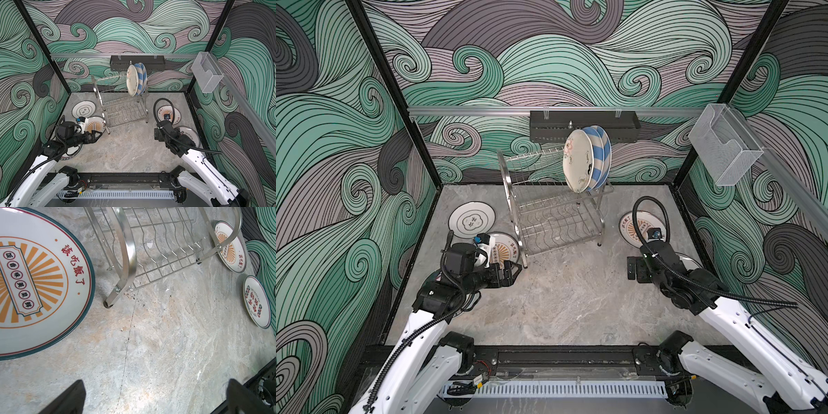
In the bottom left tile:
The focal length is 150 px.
For the fingers to point right at the sunburst plate located at x=10, y=279, the wrist-cam view says move up.
Measured left/right from the fingertips, the sunburst plate located at x=10, y=279 sits 20.0 centimetres left.
Along where the gripper points, the separation between its tips and the sunburst plate located at x=10, y=279 is 13.6 centimetres.
